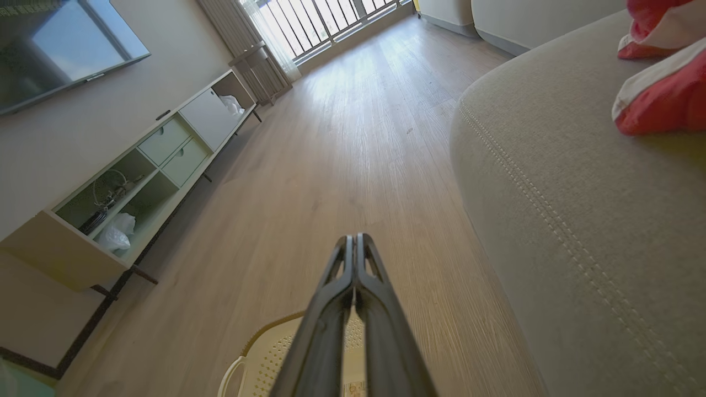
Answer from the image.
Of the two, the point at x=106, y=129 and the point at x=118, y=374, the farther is the point at x=106, y=129.
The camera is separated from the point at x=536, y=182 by 0.23 metres.
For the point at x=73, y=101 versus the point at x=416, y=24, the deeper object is the point at x=416, y=24.
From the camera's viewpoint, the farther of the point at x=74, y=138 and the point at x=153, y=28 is the point at x=153, y=28.
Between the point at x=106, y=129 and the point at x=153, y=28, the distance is 1.15 metres.
